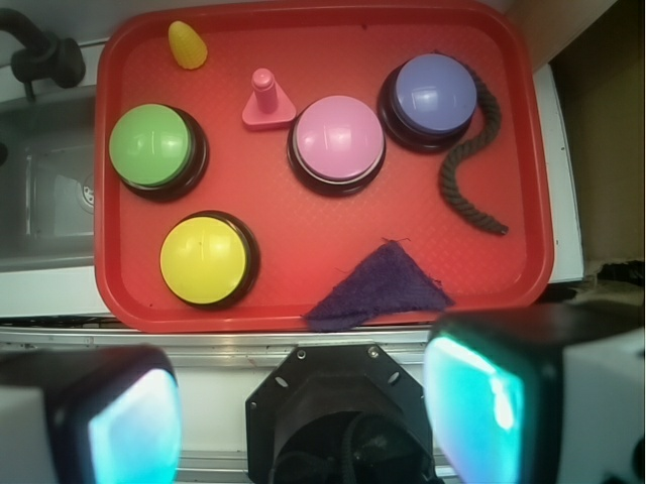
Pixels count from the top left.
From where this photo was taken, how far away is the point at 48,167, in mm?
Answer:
306 millimeters.
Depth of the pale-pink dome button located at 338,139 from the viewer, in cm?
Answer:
26.8 centimeters.
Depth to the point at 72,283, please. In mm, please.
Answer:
295 millimeters.
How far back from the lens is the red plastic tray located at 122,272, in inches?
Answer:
11.5 inches.
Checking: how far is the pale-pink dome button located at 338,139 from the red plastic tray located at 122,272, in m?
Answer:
0.222 meters.
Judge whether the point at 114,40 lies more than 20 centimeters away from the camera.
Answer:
Yes.
